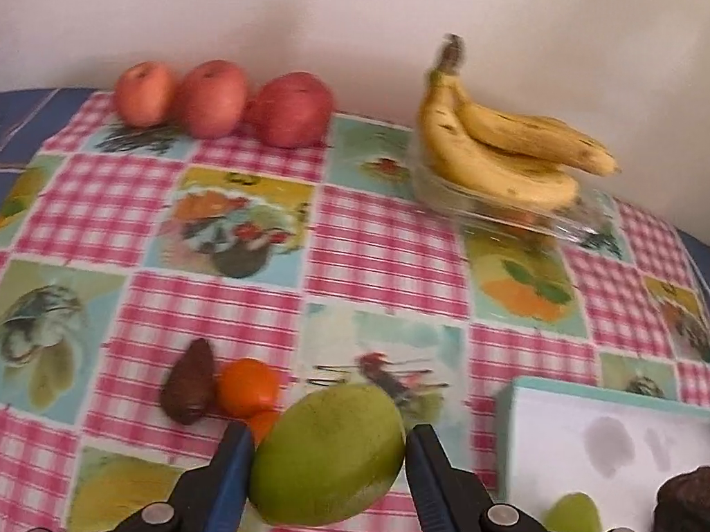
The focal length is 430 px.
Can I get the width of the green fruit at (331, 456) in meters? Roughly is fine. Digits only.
0.04

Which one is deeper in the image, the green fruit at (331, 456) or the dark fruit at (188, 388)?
dark fruit

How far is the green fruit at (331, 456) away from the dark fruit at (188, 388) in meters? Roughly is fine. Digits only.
0.15

